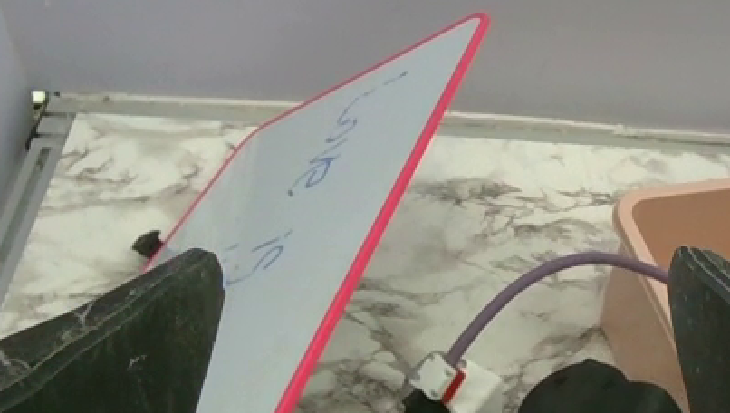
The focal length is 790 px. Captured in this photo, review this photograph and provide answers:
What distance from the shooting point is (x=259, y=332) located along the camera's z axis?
1.391 ft

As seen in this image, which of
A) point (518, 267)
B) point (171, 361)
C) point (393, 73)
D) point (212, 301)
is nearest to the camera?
point (171, 361)

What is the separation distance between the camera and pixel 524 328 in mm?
672

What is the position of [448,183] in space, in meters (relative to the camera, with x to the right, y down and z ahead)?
(0.085, -0.023, 0.777)

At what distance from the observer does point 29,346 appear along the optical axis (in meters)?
0.102

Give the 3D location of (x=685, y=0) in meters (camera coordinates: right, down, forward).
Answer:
(0.315, -0.202, 0.725)

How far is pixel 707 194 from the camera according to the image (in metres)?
0.596

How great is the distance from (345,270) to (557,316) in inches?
13.11

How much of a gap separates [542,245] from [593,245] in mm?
51

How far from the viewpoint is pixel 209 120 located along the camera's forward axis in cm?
82.0

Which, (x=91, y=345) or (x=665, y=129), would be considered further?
(x=665, y=129)

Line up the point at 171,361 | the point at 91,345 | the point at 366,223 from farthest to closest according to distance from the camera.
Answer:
the point at 366,223, the point at 171,361, the point at 91,345

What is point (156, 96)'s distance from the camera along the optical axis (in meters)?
0.836

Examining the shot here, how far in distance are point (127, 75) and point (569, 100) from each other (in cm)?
45.6

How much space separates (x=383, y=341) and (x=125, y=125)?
1.134 feet

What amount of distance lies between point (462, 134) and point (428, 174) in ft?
0.235

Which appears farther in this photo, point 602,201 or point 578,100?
point 578,100

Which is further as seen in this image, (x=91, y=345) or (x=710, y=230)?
(x=710, y=230)

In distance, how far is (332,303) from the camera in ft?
1.287

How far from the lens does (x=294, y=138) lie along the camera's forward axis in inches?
26.36

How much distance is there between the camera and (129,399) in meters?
0.115

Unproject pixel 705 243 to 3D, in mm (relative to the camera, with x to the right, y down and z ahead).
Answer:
(295, 33, 646)

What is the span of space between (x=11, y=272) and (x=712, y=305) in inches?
26.44
